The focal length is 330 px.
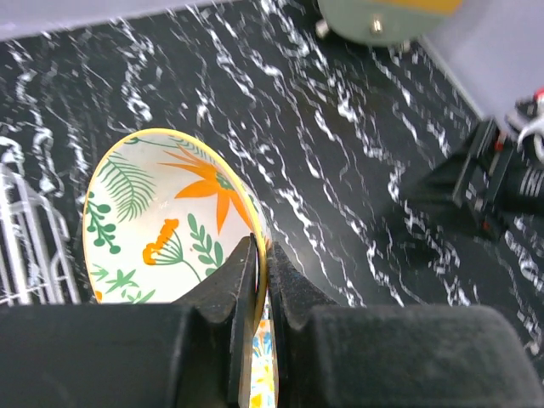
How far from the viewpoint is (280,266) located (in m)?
0.109

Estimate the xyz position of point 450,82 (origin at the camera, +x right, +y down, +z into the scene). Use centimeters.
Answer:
(34.0, -22.9, 60.8)

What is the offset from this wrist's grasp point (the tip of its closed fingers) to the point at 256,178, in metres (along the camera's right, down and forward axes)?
(-0.011, -0.058, 0.312)

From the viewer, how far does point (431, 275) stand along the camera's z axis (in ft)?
1.477

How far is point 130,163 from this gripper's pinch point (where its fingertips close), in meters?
0.094

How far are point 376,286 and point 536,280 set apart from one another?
252mm

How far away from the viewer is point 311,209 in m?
0.457

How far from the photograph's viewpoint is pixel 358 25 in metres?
0.546

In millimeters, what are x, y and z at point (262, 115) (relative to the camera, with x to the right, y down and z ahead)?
(-5, -138, 505)

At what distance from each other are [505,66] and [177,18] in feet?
1.878

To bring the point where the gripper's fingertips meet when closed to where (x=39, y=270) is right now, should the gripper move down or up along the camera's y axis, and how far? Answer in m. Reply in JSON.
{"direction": "down", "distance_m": 0.053}

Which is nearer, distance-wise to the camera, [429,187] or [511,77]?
[429,187]

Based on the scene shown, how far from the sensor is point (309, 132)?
19.98 inches

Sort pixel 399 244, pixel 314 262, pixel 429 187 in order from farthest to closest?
pixel 399 244, pixel 314 262, pixel 429 187

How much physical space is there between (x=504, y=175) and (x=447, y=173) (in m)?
0.054

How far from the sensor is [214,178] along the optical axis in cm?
18.9

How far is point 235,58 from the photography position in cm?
54.0

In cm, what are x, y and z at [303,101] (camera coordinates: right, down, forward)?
(6.1, -16.6, 52.9)

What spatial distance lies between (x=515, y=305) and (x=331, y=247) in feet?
0.893

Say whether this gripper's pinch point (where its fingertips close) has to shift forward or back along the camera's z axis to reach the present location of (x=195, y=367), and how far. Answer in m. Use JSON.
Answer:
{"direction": "back", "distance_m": 0.103}

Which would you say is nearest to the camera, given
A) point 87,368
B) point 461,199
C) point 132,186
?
point 87,368

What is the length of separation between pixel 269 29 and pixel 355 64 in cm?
16.3

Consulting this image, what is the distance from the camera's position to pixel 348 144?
1.678 feet

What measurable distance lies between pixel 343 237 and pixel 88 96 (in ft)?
1.332

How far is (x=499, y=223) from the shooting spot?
14.57 inches

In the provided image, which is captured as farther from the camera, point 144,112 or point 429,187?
point 144,112
